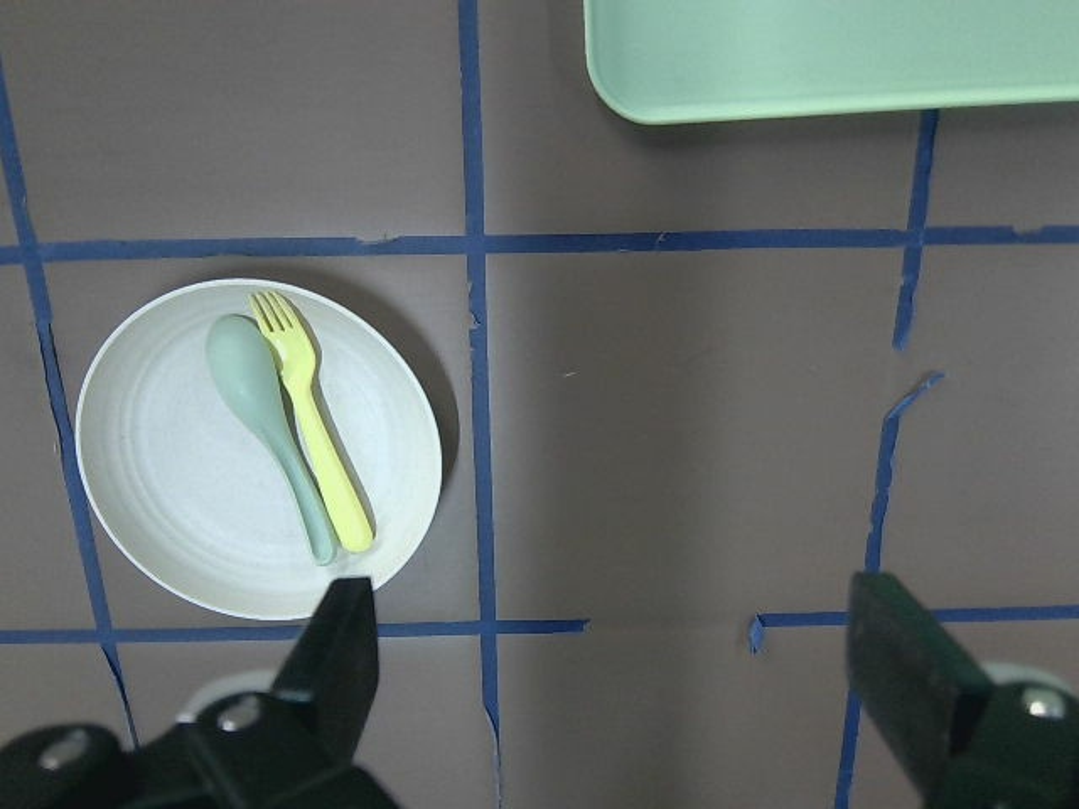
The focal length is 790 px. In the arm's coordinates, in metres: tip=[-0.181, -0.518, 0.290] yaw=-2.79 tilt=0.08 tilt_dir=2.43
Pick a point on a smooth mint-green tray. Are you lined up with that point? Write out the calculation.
Smooth mint-green tray: at (668, 59)
Where the gripper would land: (564, 328)
Offset right in the picture ≈ 0.055 m
Offset up in the picture ≈ 0.138 m
Picture right, in the arm's axes = (cos(yaw), sin(yaw)) = (cos(-2.79), sin(-2.79)) = (-0.939, -0.344)
Picture up, in the arm's axes = (-sin(yaw), cos(yaw)) = (0.344, -0.939)
Move = offset right · picture right + offset up · picture up = 0.055 · (-0.939, -0.344) + 0.138 · (0.344, -0.939) = (-0.004, -0.149) m
Goal = tip + move = (-0.181, -0.518) + (-0.004, -0.149) = (-0.185, -0.667) m
Distance to move = √((-0.004)² + (-0.149)²) = 0.149 m
Lined up (within 0.02 m)? 0.149 ≥ 0.02, so no
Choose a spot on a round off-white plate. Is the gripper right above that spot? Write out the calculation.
Round off-white plate: at (189, 496)
Where the gripper would land: (564, 328)
Offset right in the picture ≈ -0.220 m
Offset up in the picture ≈ -0.092 m
Picture right, in the arm's axes = (cos(yaw), sin(yaw)) = (cos(-2.79), sin(-2.79)) = (-0.939, -0.344)
Picture up, in the arm's axes = (-sin(yaw), cos(yaw)) = (0.344, -0.939)
Move = offset right · picture right + offset up · picture up = -0.220 · (-0.939, -0.344) + (-0.092) · (0.344, -0.939) = (0.175, 0.162) m
Goal = tip + move = (-0.181, -0.518) + (0.175, 0.162) = (-0.006, -0.356) m
Distance to move = √(0.175² + 0.162²) = 0.238 m
Lined up (within 0.02 m)? 0.238 ≥ 0.02, so no
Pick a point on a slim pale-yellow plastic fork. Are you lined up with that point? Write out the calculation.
Slim pale-yellow plastic fork: at (279, 324)
Where the gripper would land: (564, 328)
Offset right in the picture ≈ -0.154 m
Offset up in the picture ≈ 0.009 m
Picture right, in the arm's axes = (cos(yaw), sin(yaw)) = (cos(-2.79), sin(-2.79)) = (-0.939, -0.344)
Picture up, in the arm's axes = (-sin(yaw), cos(yaw)) = (0.344, -0.939)
Move = offset right · picture right + offset up · picture up = -0.154 · (-0.939, -0.344) + 0.009 · (0.344, -0.939) = (0.148, 0.045) m
Goal = tip + move = (-0.181, -0.518) + (0.148, 0.045) = (-0.033, -0.473) m
Distance to move = √(0.148² + 0.045²) = 0.155 m
Lined up (within 0.02 m)? 0.155 ≥ 0.02, so no
